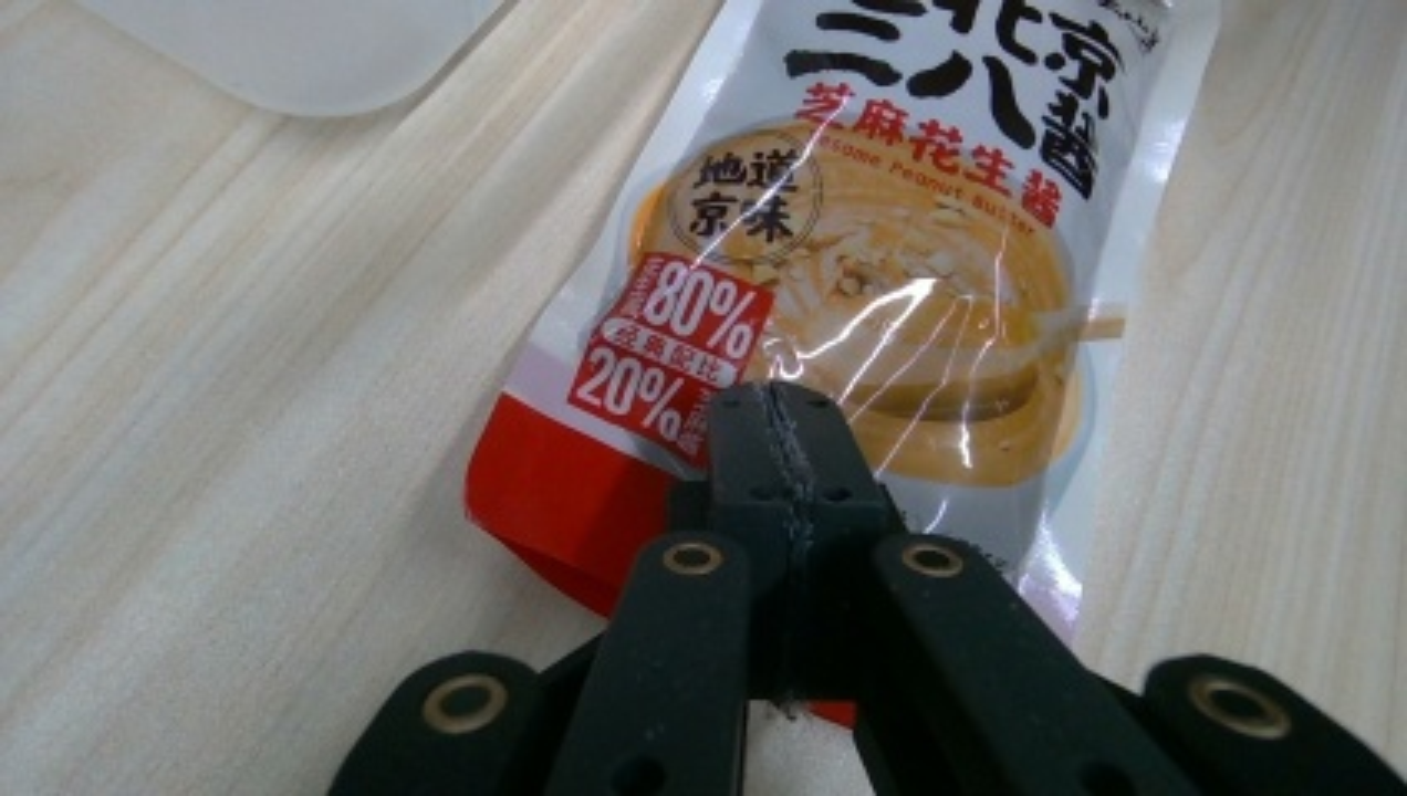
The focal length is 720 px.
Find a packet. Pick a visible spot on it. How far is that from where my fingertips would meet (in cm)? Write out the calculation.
Where the fingertips would meet: at (765, 446), depth ≈ 11.4 cm
Packet: at (877, 233), depth ≈ 11.1 cm
Ahead = object depth - fingertip depth = 11.1 - 11.4 = -0.3 cm
Right of the fingertips ≈ 1.7 cm
Down from the fingertips ≈ -3.3 cm
Distance = √(ahead² + right² + down²) = √((-0.3)² + 1.7² + (-3.3)²) = 3.7 cm
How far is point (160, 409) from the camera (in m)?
0.104
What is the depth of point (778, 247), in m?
0.110
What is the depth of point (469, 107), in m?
0.128
